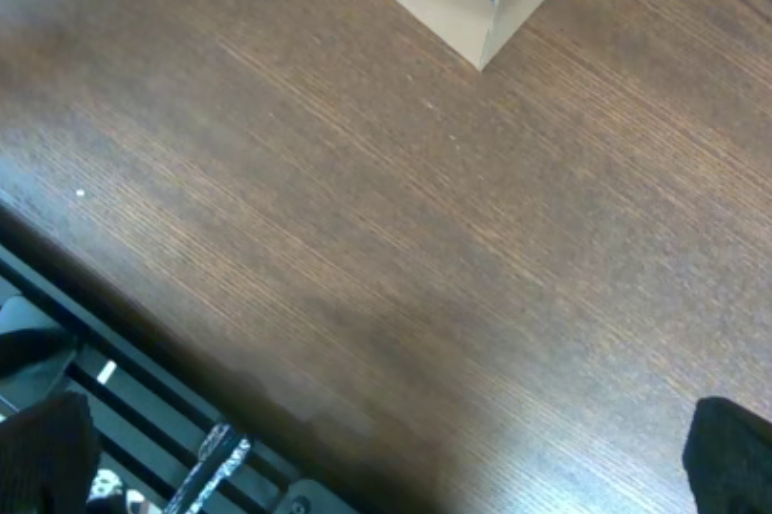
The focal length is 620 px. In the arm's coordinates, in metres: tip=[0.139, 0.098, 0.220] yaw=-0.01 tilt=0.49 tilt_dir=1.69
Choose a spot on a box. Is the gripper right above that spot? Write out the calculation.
Box: at (469, 18)
Going straight down, the gripper lands at: (425, 288)
Offset right in the image ≈ 0.020 m
Offset up in the image ≈ 0.122 m
Image right, in the arm's axes = (cos(yaw), sin(yaw)) = (cos(-0.01), sin(-0.01)) = (1.000, -0.010)
Image up, in the arm's axes = (-sin(yaw), cos(yaw)) = (0.010, 1.000)
Move = offset right × image right + offset up × image up = 0.020 × (1.000, -0.010) + 0.122 × (0.010, 1.000) = (0.021, 0.122) m
Goal = tip + move = (0.139, 0.098) + (0.021, 0.122) = (0.160, 0.220) m
Length of the move = √(0.021² + 0.122²) = 0.124 m
Lined up (within 0.02 m)? 0.124 ≥ 0.02, so no
